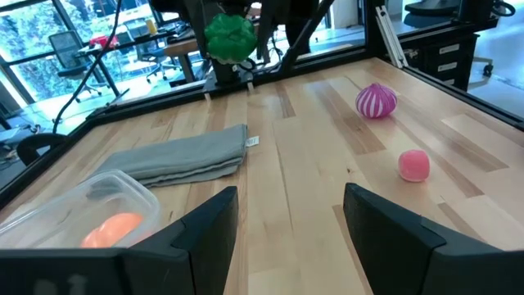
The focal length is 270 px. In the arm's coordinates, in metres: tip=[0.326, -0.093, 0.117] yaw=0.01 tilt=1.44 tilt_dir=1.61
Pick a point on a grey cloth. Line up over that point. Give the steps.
Grey cloth: at (201, 158)
Where the gripper would land: below the image
Offset right in the image ~ -0.127 m
Offset up in the image ~ 0.249 m
Image right, in the arm's axes = (cos(yaw), sin(yaw)) = (cos(0.01), sin(0.01)) = (1.000, 0.010)
Image up, in the arm's axes = (-sin(yaw), cos(yaw)) = (-0.010, 1.000)
Move = offset right * image right + offset up * image up = -0.127 * (1.000, 0.010) + 0.249 * (-0.010, 1.000) = (-0.129, 0.248) m
Goal = tip + move = (0.326, -0.093) + (-0.129, 0.248) = (0.197, 0.155) m
Length of the move = sqrt((-0.129)**2 + 0.248**2) = 0.280 m
Lined up to begin with (within 0.02 m)? 0.280 >= 0.02, so no
